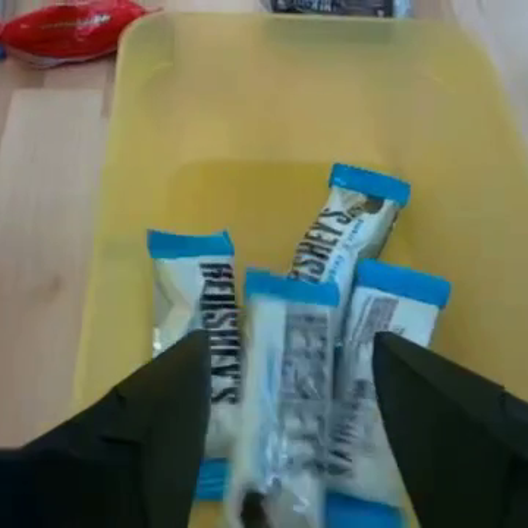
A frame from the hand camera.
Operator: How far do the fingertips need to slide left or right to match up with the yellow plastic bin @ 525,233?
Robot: 0.073m right, roughly.
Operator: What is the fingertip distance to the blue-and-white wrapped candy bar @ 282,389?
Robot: It's 0.049m.
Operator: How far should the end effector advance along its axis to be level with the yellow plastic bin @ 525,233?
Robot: 0.041m or so.
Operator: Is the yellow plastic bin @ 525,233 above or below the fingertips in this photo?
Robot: In the photo, the yellow plastic bin @ 525,233 is above the fingertips.
